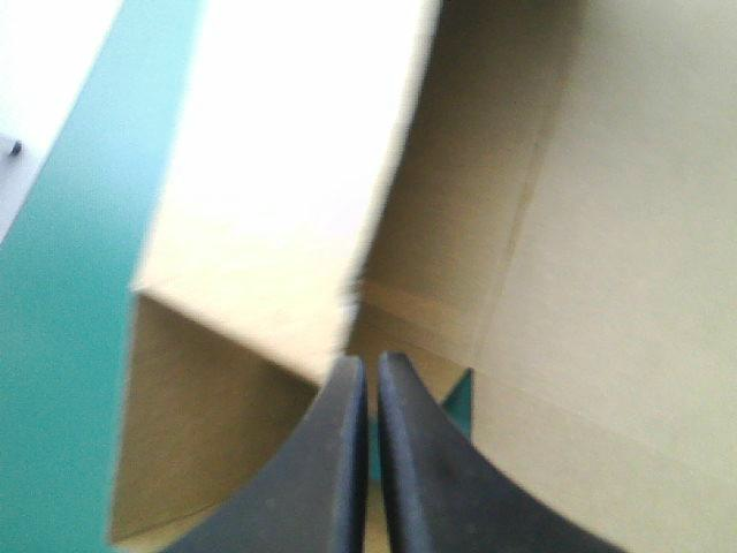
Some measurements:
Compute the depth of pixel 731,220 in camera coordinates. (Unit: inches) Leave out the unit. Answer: 13.1
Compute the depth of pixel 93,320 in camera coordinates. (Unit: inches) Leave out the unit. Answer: 18.8
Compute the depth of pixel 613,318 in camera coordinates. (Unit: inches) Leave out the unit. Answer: 13.2
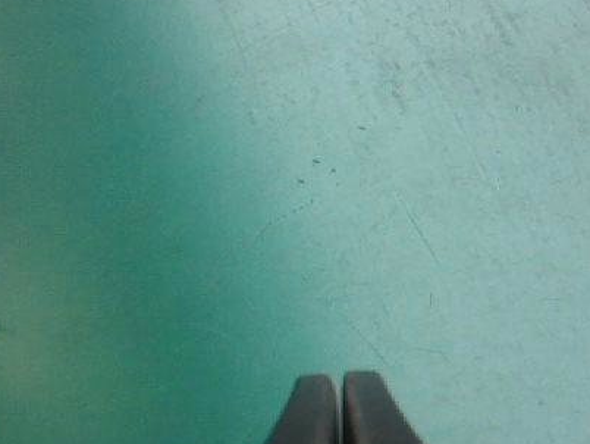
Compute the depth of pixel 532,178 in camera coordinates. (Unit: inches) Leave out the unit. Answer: 13.0
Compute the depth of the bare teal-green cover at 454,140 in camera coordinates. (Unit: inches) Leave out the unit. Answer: 13.6
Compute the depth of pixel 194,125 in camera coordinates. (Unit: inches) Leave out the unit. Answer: 14.7
